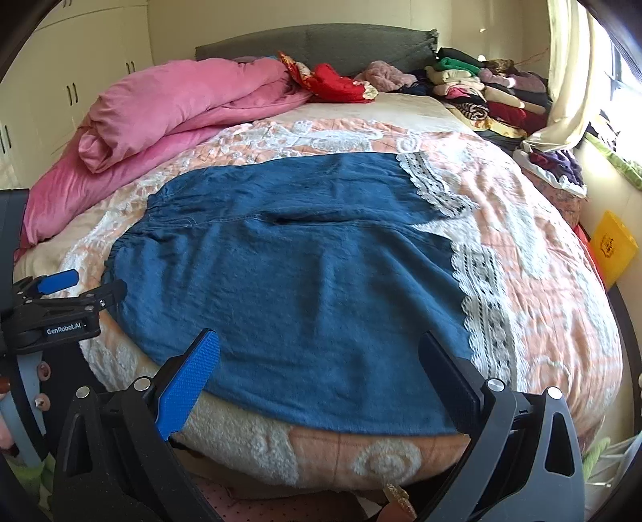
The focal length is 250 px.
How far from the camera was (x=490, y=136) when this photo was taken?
1154mm

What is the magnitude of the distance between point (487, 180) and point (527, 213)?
0.117m

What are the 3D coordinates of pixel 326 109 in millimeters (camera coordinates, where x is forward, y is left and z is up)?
(845, -33, 618)

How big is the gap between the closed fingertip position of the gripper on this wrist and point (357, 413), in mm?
90

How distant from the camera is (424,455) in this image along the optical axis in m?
0.148

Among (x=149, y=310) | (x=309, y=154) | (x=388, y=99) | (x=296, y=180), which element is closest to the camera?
(x=149, y=310)

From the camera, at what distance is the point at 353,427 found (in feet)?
0.517

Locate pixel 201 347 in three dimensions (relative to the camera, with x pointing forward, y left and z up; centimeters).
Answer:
(9.1, 4.9, -3.5)

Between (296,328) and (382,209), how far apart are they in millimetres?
198

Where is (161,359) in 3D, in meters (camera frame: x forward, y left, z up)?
(0.186, 0.148, -0.091)

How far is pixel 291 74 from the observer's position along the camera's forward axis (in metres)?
0.981

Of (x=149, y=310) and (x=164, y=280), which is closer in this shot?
(x=149, y=310)

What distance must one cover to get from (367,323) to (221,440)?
173mm

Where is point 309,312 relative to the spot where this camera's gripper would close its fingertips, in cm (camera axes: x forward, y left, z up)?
(8.5, 0.9, -0.6)

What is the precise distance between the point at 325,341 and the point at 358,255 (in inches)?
3.77

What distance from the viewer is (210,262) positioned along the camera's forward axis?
0.825ft

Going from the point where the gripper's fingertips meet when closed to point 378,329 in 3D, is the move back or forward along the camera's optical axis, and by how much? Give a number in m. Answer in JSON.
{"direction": "forward", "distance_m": 0.070}

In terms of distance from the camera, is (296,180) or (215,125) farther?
(215,125)

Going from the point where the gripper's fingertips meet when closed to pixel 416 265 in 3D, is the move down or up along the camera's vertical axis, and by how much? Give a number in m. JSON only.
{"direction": "up", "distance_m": 0.035}

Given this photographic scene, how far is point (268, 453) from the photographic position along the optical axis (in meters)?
0.162

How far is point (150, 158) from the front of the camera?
0.529 metres

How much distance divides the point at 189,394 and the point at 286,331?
13.1 centimetres

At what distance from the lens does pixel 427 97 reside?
1.260 metres

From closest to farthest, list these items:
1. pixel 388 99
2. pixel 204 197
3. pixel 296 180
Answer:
pixel 204 197, pixel 296 180, pixel 388 99

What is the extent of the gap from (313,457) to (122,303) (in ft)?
0.804

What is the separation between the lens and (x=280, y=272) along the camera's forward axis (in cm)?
24.2

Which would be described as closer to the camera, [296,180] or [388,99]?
[296,180]
